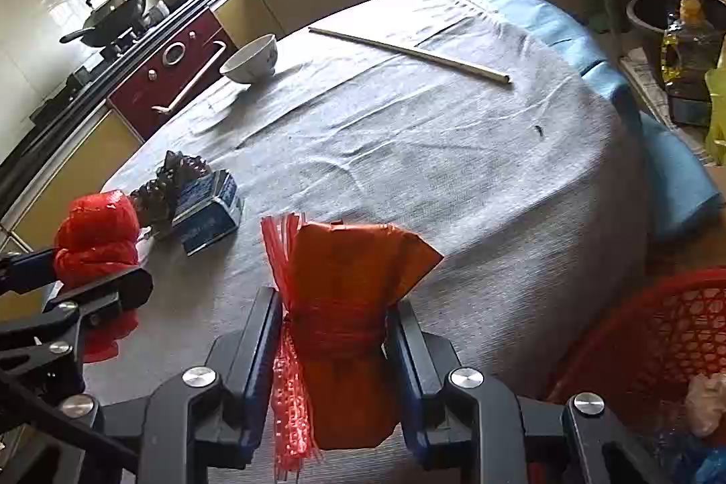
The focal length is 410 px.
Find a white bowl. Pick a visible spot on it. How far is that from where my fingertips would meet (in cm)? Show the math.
Where the fingertips would meet: at (330, 304), depth ≈ 12.9 cm
White bowl: at (251, 64), depth ≈ 67.0 cm
Forward = object depth - fingertip depth = 67.0 - 12.9 = 54.1 cm
Right of the fingertips ≈ -12.9 cm
Down from the fingertips ≈ -25.1 cm
Total distance = sqrt(forward^2 + right^2 + down^2) = sqrt(54.1^2 + (-12.9)^2 + (-25.1)^2) = 61.0 cm
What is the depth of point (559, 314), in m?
0.194
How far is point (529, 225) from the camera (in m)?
0.228
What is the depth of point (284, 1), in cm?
161.8
